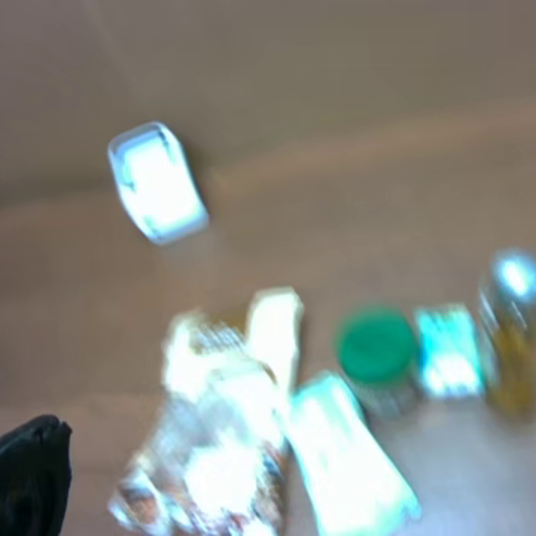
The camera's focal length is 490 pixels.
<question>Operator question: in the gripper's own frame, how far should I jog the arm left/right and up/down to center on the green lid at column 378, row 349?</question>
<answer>It's 4.3cm to the right and 15.0cm down.</answer>
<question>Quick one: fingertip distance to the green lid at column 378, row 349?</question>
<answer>My estimate: 29.6cm.</answer>
